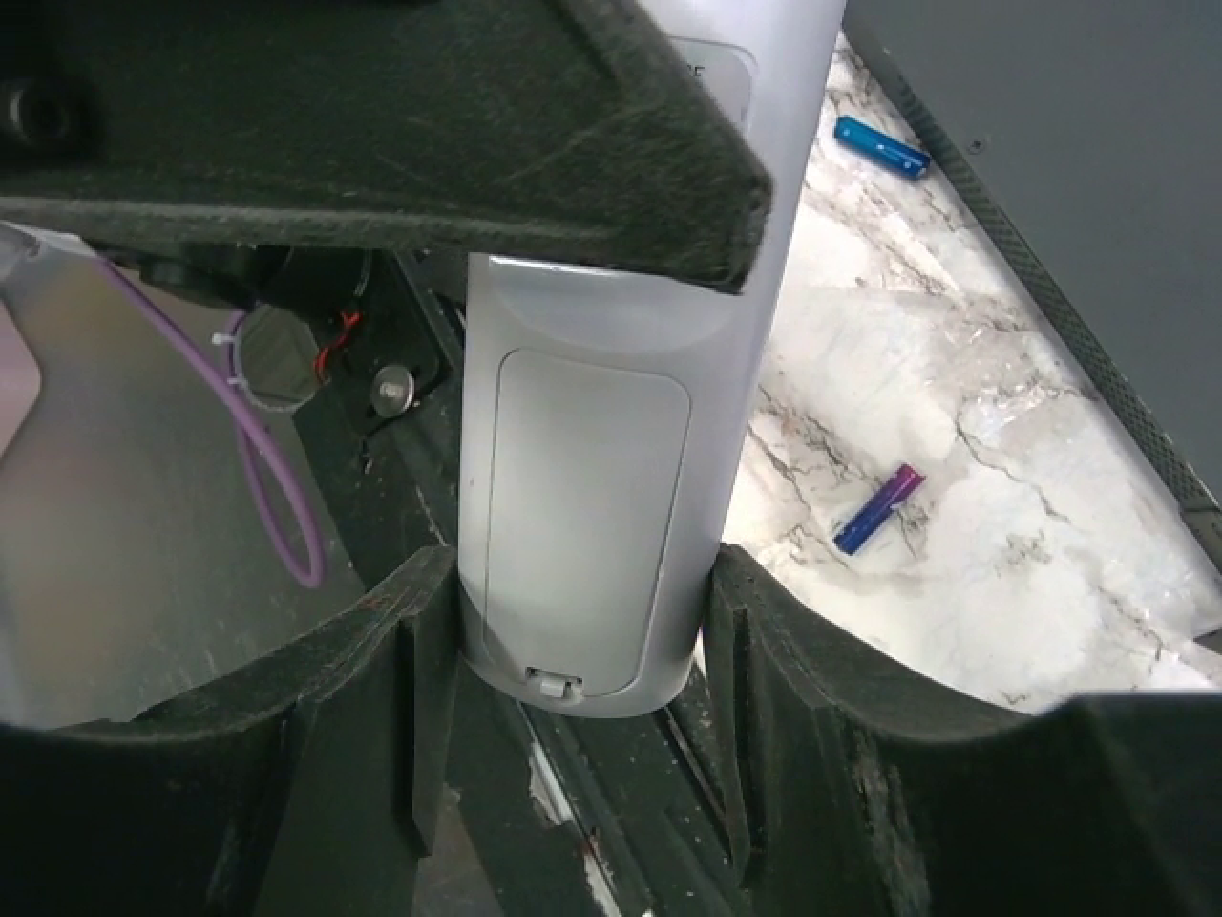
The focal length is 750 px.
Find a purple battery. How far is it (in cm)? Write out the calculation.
Pixel: (879, 509)
Edges: (839, 549), (914, 471)
Apparent span = sqrt((914 - 839)**2 + (549 - 471)**2) = 108 px
True span ~ 4.3 cm
Depth = focal length * true span / apparent span = 750 * 4.3 / 108 = 29.9 cm
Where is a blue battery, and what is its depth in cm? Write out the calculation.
Pixel: (883, 148)
Edges: (834, 125), (924, 170)
Apparent span = sqrt((924 - 834)**2 + (170 - 125)**2) = 101 px
True span ~ 4.4 cm
Depth = focal length * true span / apparent span = 750 * 4.4 / 101 = 32.7 cm
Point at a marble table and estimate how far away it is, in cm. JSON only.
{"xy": [991, 612], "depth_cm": 28.8}
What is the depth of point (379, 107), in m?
0.061
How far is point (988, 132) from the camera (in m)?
0.262
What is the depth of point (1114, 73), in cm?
24.7
